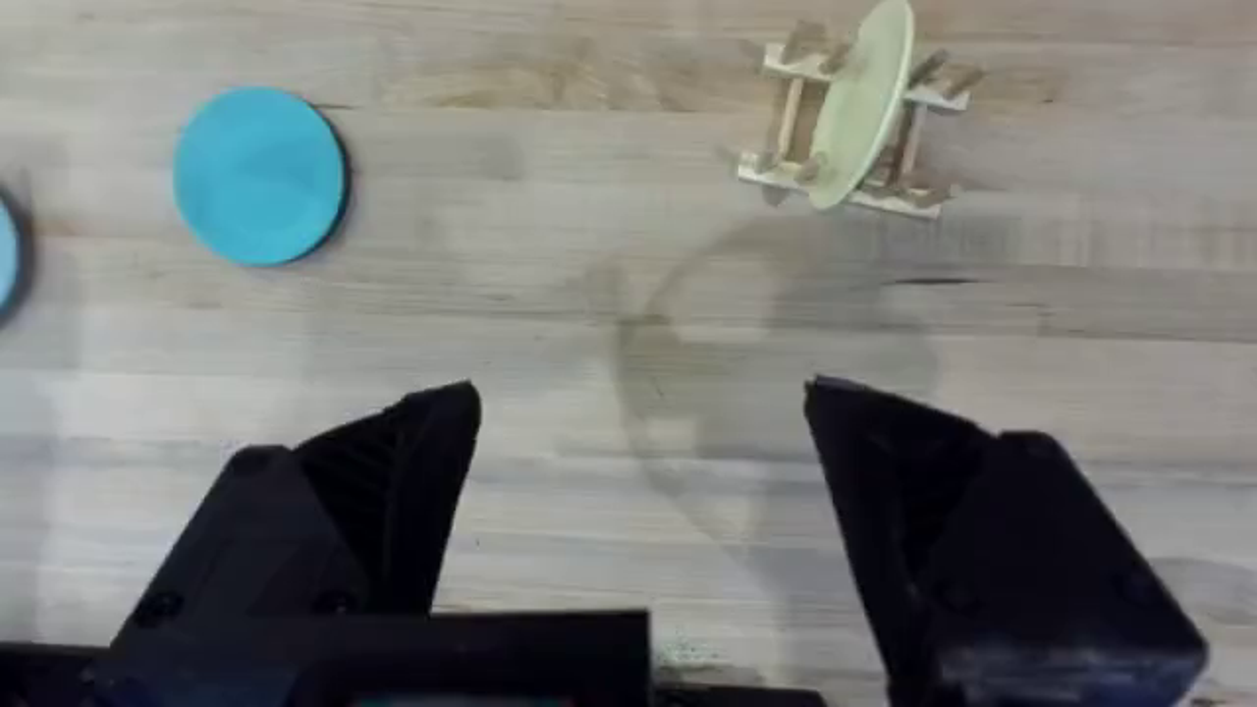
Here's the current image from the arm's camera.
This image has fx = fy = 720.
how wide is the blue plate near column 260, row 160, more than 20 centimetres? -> nope
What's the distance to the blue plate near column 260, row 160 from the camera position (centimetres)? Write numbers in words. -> forty-seven centimetres
